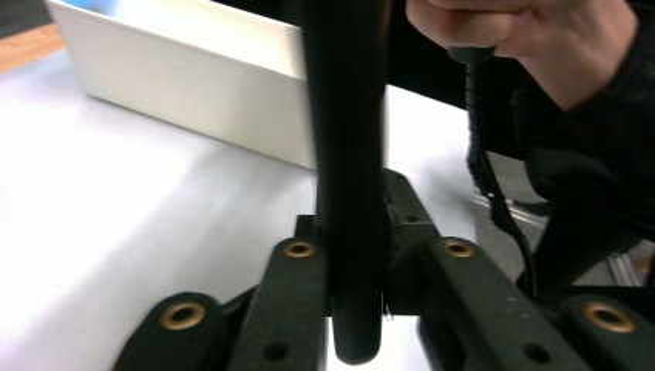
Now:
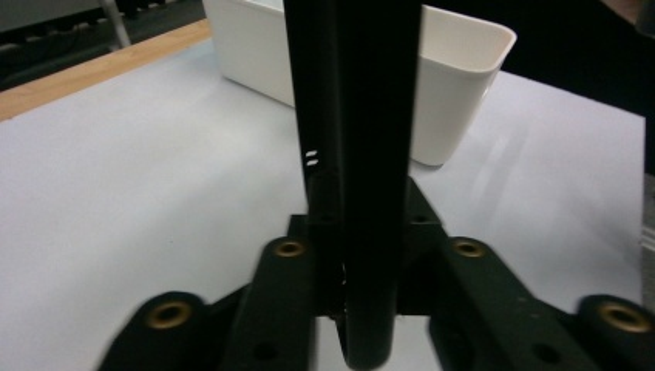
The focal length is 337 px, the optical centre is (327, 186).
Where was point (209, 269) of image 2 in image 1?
[112, 300]
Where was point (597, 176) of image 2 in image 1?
[442, 156]
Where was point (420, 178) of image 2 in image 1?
[308, 176]
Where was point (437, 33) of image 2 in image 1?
hidden
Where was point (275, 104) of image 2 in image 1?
[156, 120]
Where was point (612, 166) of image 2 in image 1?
[451, 146]
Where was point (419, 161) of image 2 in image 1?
[303, 166]
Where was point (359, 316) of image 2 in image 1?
on the gripper
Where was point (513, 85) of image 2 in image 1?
hidden
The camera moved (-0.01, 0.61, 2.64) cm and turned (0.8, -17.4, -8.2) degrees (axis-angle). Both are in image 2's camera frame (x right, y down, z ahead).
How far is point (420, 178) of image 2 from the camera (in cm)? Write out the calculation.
Same point in image 1: (308, 176)
Lens distortion: small
With the camera's turn undone = (308, 176) rotated by (-0.8, 17.4, 8.2) degrees = (413, 185)
Parallax in x = 413 − 420 = -7 px, too small to triangulate
Depth by eye ≈ 28.2 cm
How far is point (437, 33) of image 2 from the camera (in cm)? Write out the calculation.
Same point in image 1: hidden, so can't triangulate
Depth by eye ≈ 30.2 cm
